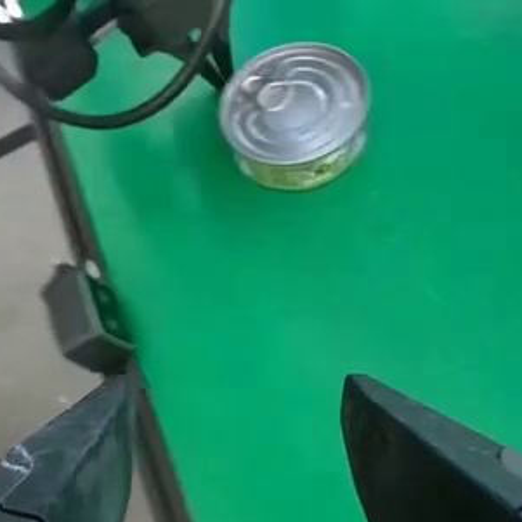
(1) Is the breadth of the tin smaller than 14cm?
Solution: yes
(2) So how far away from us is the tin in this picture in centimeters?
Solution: 32.8cm
